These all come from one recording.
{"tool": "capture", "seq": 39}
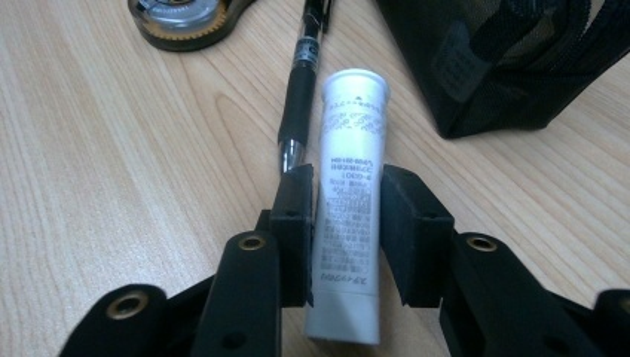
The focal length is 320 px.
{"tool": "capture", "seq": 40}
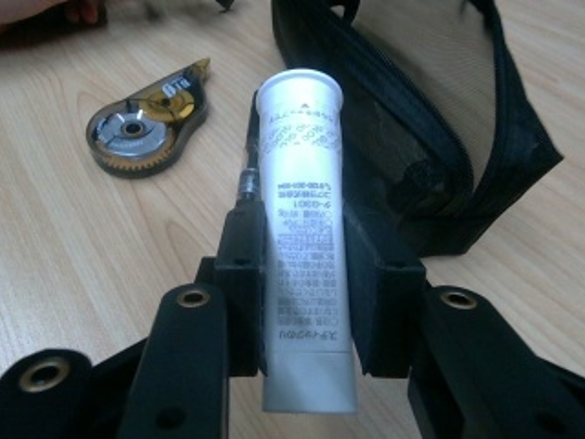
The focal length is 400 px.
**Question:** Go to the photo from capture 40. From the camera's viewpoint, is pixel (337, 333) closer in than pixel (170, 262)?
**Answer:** yes

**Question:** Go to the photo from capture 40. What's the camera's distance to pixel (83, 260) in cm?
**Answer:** Somewhere near 17 cm.

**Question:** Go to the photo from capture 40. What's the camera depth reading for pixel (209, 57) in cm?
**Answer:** Close to 27 cm.

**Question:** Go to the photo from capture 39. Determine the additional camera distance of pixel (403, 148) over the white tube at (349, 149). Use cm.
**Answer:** Roughly 4 cm farther from the camera.

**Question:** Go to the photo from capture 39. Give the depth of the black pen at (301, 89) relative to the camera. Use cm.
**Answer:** Approximately 13 cm.

